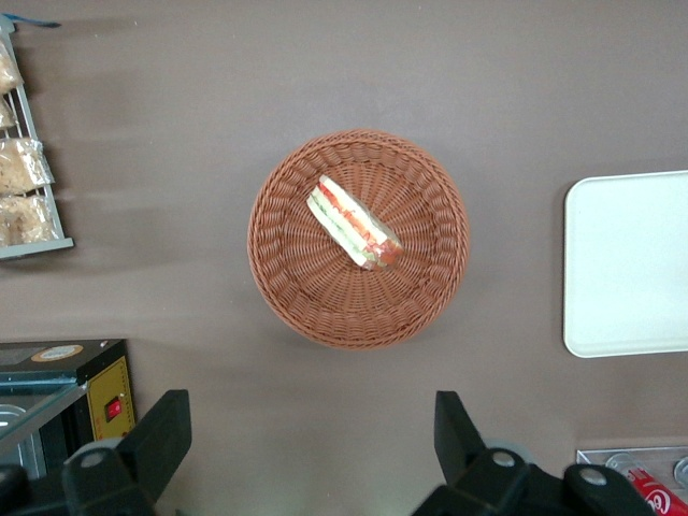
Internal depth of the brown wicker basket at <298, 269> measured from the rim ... 4.7 centimeters
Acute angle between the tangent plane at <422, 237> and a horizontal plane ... 7 degrees
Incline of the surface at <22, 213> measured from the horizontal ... 12 degrees
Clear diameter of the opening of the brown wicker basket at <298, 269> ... 27.5 centimeters
